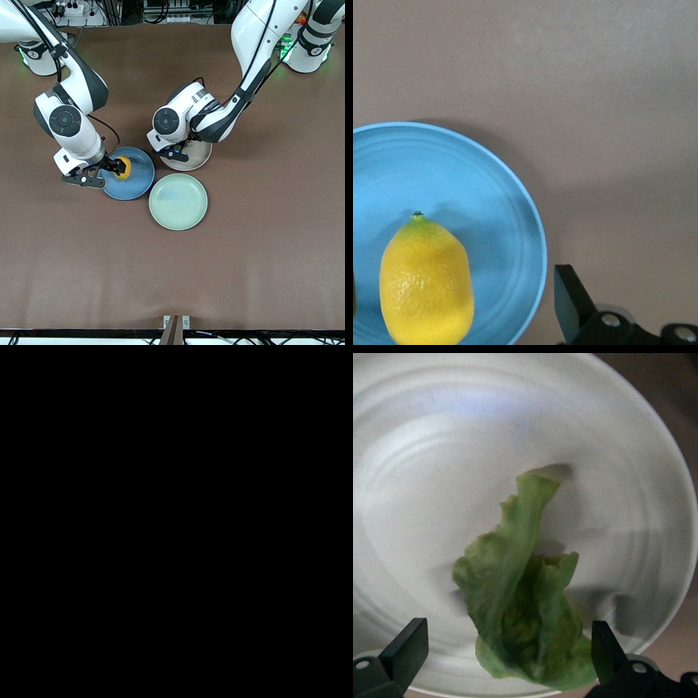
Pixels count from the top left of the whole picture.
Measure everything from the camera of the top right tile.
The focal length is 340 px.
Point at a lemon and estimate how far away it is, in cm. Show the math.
Position in the image: (426, 286)
Edges: (379, 283), (471, 283)
Size in the image = 471 − 379 = 92 px
Physical size ≈ 5.9 cm
Distance = focal length × physical size ÷ size in the image = 340 × 5.9 ÷ 92 = 21.8 cm
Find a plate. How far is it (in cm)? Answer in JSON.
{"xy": [354, 198], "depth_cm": 25.1}
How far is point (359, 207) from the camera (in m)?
0.253
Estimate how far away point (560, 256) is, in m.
0.264
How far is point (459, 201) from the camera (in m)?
0.249
